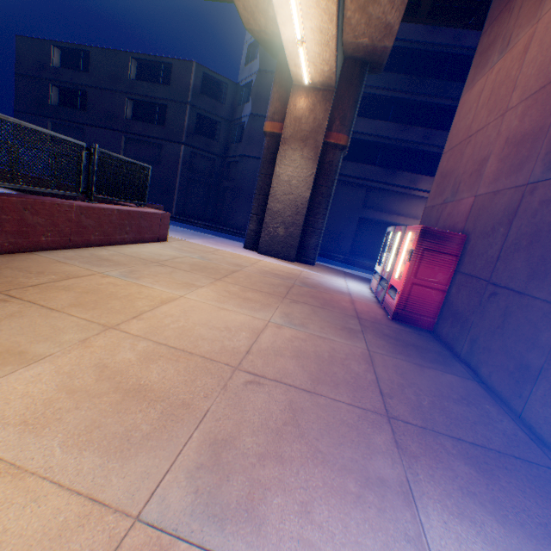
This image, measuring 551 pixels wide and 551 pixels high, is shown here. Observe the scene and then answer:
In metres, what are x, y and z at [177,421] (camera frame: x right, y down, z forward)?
(-0.71, 1.06, 1.99)

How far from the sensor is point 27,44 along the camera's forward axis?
23.5 meters

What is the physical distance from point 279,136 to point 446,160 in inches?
228

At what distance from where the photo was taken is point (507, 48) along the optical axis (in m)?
5.66

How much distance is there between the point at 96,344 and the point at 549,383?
15.0 feet

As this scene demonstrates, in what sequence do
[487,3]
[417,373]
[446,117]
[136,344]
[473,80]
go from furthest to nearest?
[446,117], [487,3], [473,80], [417,373], [136,344]

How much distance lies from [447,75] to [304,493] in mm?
24781

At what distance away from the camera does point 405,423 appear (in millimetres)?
2557

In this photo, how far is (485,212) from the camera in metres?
4.86

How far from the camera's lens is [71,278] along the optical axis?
4168mm

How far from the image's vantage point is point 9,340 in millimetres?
2453

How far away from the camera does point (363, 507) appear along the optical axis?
5.49 feet

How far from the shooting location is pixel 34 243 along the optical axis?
495 centimetres

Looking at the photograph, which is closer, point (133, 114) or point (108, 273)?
point (108, 273)

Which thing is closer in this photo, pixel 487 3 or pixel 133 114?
pixel 487 3

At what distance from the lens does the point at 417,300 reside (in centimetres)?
572

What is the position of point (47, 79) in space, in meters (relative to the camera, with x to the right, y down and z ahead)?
(-19.62, -16.87, 23.73)

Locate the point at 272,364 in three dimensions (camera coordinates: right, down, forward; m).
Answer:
(-0.03, 0.98, 3.04)

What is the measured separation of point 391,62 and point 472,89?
16.2 meters

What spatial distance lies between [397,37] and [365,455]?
24844 millimetres

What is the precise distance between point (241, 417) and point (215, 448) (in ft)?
1.16

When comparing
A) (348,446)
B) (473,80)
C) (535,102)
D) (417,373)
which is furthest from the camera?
(473,80)
